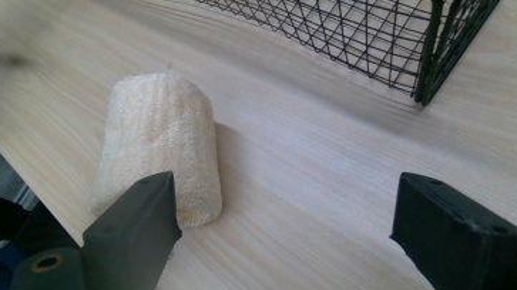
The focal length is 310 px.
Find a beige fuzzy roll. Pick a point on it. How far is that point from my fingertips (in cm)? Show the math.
Where the fingertips would meet: at (281, 188), depth ≈ 11.2 cm
Beige fuzzy roll: at (160, 130), depth ≈ 15.8 cm
Ahead = object depth - fingertip depth = 15.8 - 11.2 = 4.6 cm
Right of the fingertips ≈ -5.8 cm
Down from the fingertips ≈ -2.7 cm
Straight-line distance = √(ahead² + right² + down²) = √(4.6² + (-5.8)² + (-2.7)²) = 7.9 cm
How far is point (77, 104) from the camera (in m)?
0.278
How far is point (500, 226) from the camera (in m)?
0.065
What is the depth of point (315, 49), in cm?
20.1
